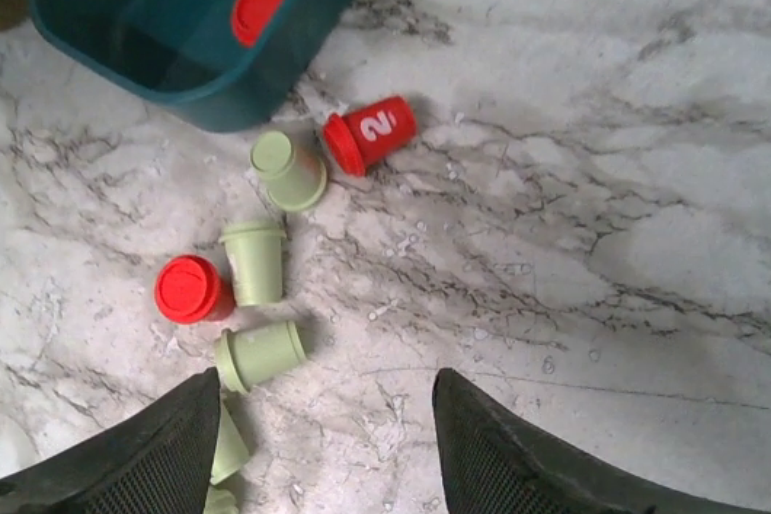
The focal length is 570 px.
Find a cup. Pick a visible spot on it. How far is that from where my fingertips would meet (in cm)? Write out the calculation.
Where the fingertips would meet: at (312, 388), depth ≈ 14.9 cm
Cup: at (371, 133), depth ≈ 29.4 cm
Ahead = object depth - fingertip depth = 29.4 - 14.9 = 14.5 cm
Right of the fingertips ≈ 2.5 cm
Down from the fingertips ≈ -11.3 cm
Distance = √(ahead² + right² + down²) = √(14.5² + 2.5² + (-11.3)²) = 18.6 cm
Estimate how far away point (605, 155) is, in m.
0.29
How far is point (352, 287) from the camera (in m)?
0.31
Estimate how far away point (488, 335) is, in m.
0.29
